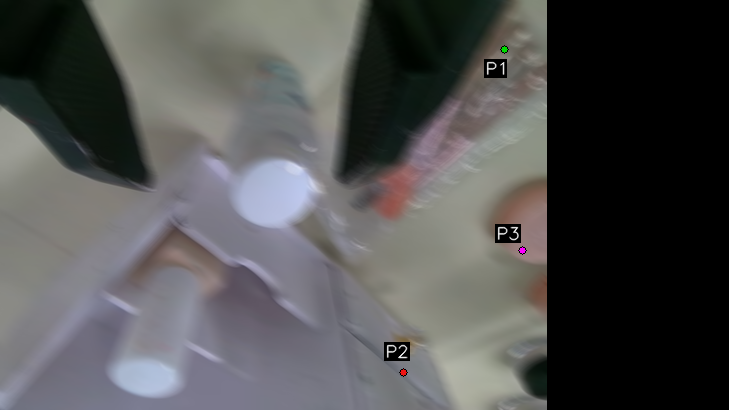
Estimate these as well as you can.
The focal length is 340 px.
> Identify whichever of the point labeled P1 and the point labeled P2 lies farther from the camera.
The point labeled P2.
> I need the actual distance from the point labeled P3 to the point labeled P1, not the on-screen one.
13.1 cm.
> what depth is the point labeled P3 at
21.9 cm.
